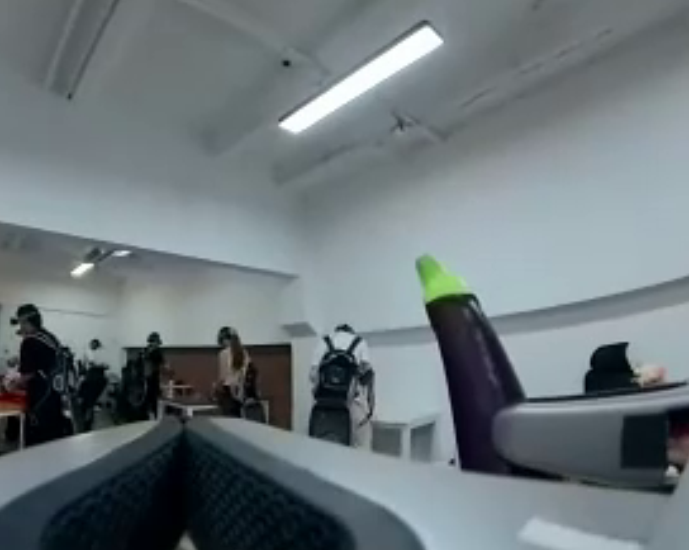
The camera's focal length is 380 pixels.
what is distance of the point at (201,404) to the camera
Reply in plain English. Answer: It's 4.17 m away.
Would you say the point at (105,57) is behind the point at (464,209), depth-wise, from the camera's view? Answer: no
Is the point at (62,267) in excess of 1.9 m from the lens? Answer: yes
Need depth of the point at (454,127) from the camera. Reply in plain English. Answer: Roughly 3.71 m.
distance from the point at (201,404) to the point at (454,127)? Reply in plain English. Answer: About 3.97 m.
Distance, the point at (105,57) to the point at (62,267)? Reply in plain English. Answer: roughly 3.89 m
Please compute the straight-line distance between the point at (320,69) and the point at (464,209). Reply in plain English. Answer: Straight line: 1.87 m.
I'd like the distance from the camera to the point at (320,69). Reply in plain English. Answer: It's roughly 2.42 m from the lens.
